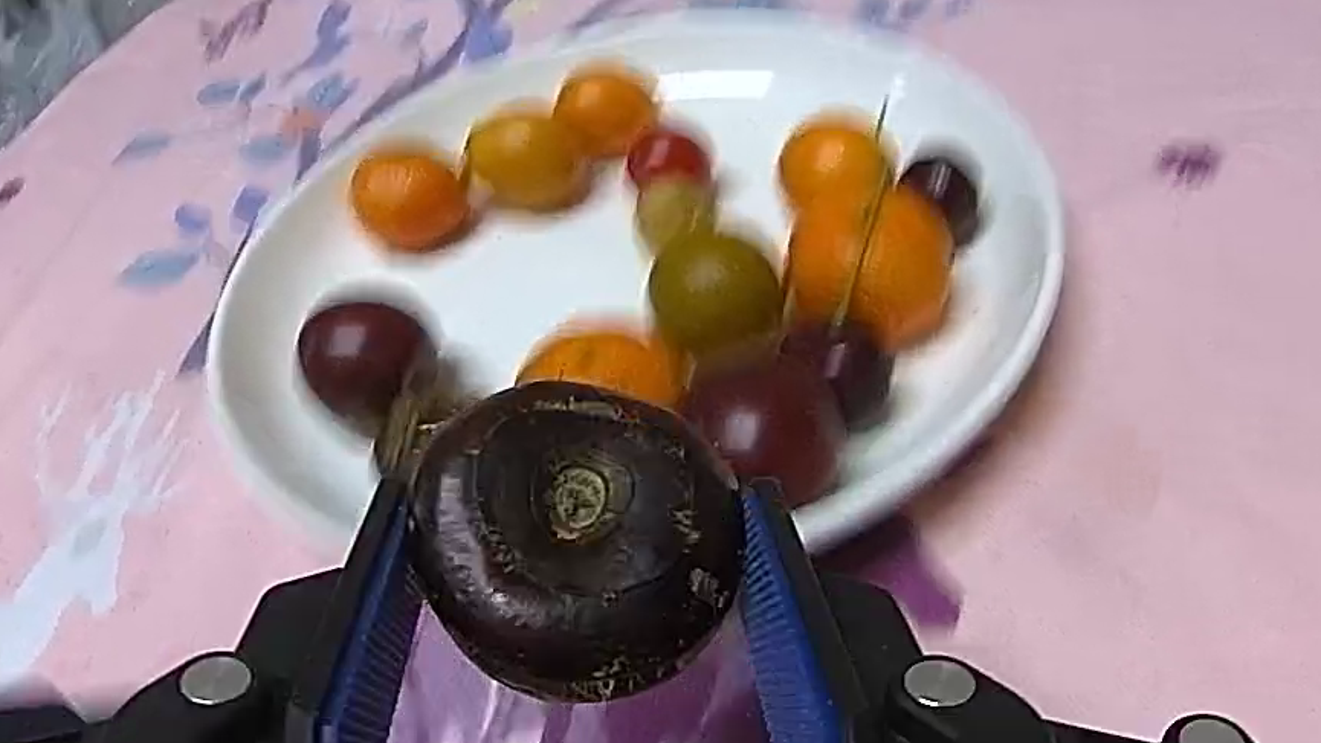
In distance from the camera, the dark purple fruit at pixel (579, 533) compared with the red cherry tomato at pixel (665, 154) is closer.
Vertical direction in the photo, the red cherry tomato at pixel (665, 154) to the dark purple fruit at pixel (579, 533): down.
